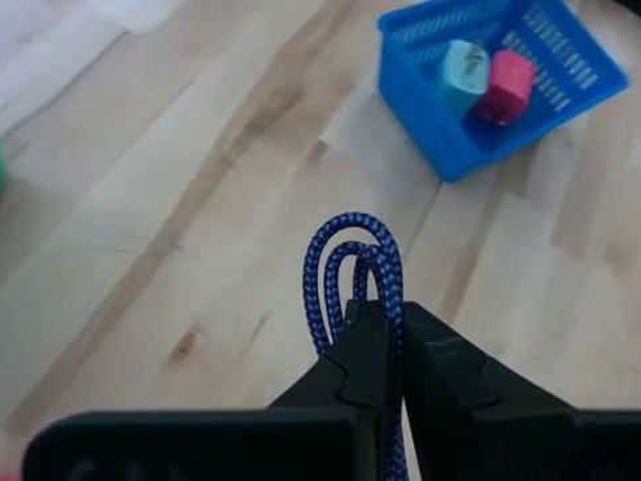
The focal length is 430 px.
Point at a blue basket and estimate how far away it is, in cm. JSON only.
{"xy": [532, 27], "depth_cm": 33.0}
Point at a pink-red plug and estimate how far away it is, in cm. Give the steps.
Pixel: (502, 104)
Opposite edges: (495, 122), (519, 55)
Size in the image = sqrt((519 - 495)**2 + (122 - 55)**2) = 71 px
Real size ~ 5.1 cm
Depth = focal length * real size / size in the image = 430 * 5.1 / 71 = 30.9 cm
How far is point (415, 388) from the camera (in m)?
0.08
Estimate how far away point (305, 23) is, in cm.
31.8
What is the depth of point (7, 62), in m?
0.25
